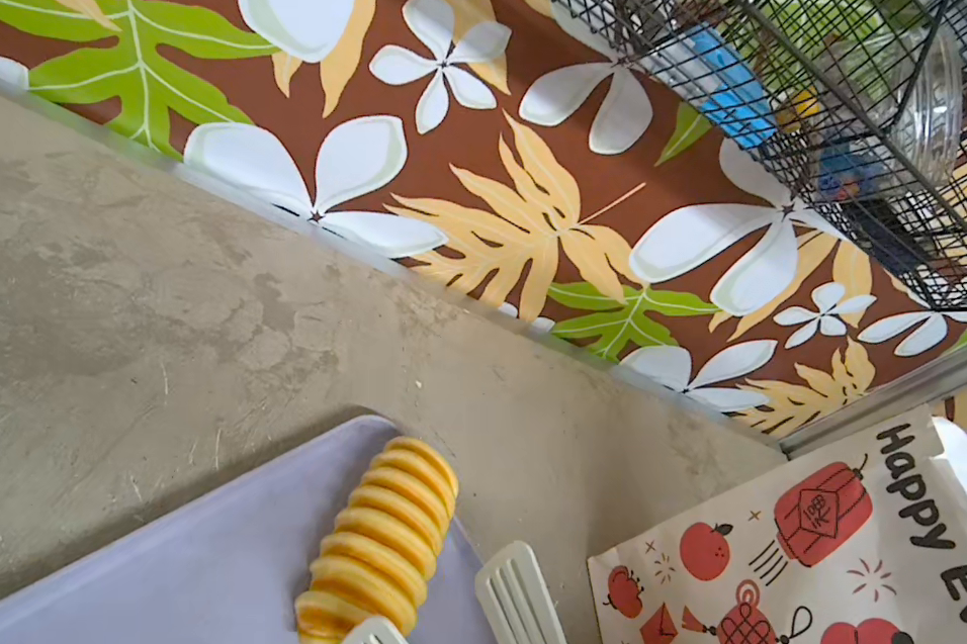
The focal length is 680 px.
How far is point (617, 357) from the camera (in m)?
0.77
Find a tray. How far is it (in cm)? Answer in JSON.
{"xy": [154, 628], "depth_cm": 33.2}
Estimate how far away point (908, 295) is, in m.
0.71
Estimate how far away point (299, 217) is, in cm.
57.9
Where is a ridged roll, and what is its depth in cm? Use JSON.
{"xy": [376, 560], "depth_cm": 38.2}
